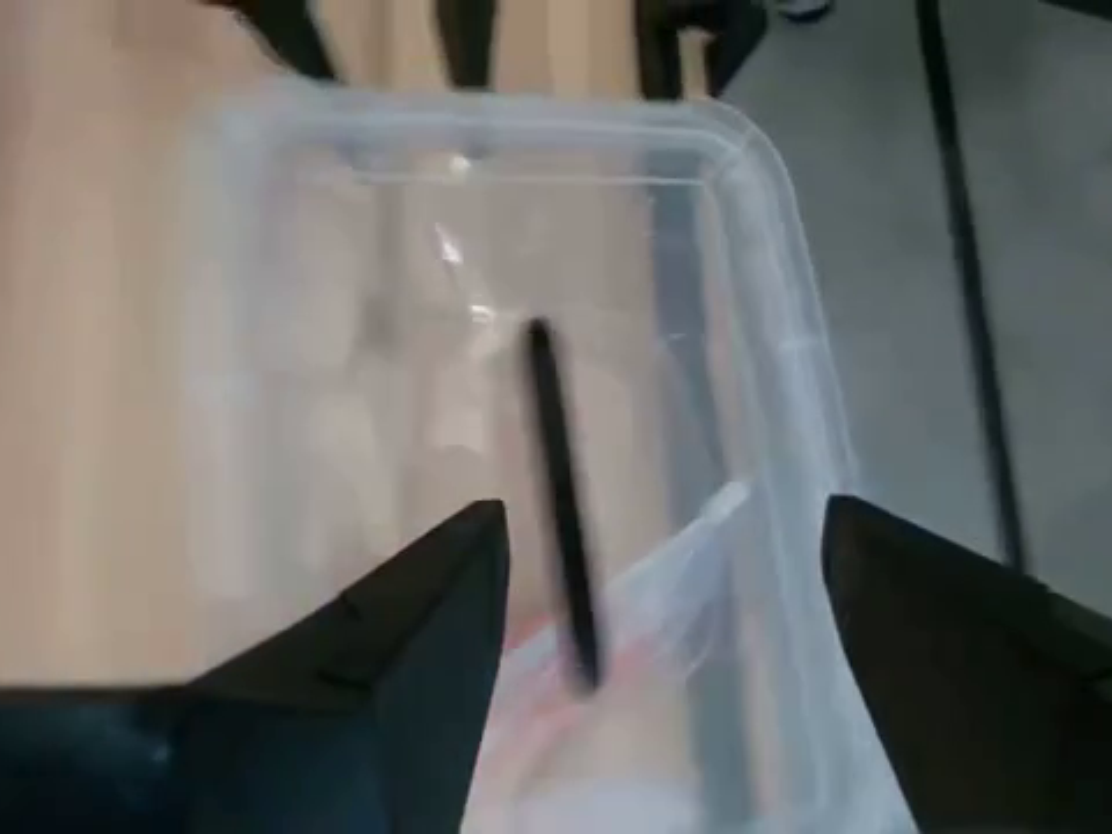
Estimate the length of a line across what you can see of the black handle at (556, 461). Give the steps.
True size ≈ 17.8 cm
Endpoints: (534, 318), (593, 689)
Size in the image = √((593 - 534)² + (689 - 318)²) = 376 px
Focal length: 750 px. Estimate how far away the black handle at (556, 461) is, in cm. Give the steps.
Depth = focal length × true size / size in the image = 750 × 17.8 / 376 = 35.5 cm
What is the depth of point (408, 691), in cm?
6.8
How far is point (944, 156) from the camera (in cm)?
154.6
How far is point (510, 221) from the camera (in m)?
0.381
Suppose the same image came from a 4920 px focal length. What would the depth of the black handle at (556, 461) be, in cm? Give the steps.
Depth = focal length × true size / size in the image = 4920 × 17.8 / 376 = 232.9 cm
